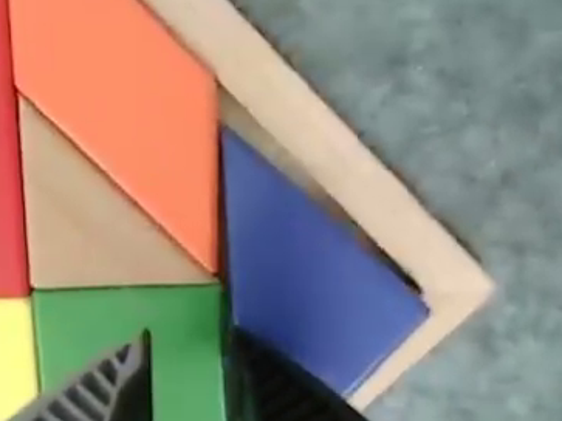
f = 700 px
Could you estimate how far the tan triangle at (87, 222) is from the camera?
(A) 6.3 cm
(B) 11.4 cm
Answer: B
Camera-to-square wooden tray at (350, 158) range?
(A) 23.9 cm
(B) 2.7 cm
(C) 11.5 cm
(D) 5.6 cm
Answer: C
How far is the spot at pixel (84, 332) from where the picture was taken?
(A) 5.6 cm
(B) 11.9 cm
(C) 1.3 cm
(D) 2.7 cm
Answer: B
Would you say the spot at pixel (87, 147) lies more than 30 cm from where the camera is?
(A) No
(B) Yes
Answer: A
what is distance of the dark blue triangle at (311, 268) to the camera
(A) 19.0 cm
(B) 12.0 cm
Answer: B
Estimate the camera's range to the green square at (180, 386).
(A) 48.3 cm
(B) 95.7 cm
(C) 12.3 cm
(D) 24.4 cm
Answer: C
